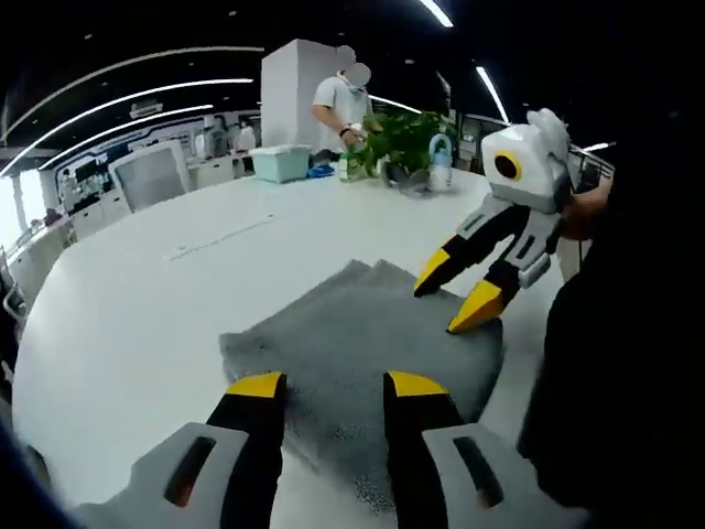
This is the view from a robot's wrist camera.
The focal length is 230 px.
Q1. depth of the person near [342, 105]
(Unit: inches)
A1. Depth: 51.8 in.

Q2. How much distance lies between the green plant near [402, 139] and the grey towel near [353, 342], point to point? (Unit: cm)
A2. I'd say 70.8 cm.

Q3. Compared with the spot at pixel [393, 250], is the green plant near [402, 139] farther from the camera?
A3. yep

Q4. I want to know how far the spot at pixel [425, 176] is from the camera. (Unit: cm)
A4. Somewhere near 65.3 cm.

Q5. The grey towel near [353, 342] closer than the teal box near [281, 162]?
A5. yep

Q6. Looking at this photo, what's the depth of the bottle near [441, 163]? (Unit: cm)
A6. About 68.2 cm.

